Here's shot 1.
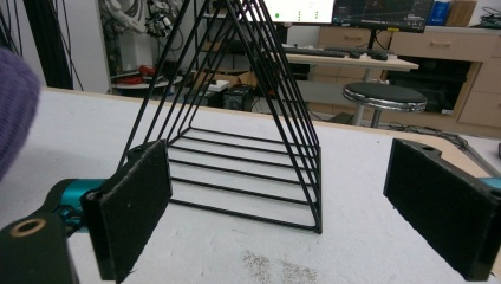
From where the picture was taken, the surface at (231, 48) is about 2980 mm away.
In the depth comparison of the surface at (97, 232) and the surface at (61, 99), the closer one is the surface at (97, 232).
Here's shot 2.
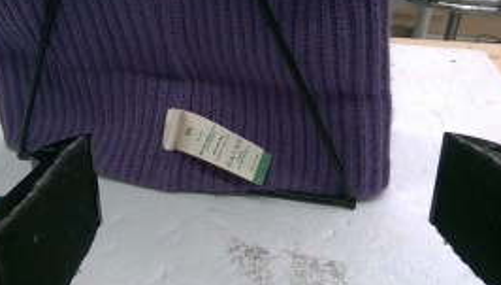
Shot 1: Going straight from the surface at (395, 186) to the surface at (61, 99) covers 567 mm.
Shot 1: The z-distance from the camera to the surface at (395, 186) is 96 mm.
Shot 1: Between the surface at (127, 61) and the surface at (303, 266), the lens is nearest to the surface at (303, 266).
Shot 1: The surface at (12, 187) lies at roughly 237 mm from the camera.
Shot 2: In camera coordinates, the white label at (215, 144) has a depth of 203 mm.
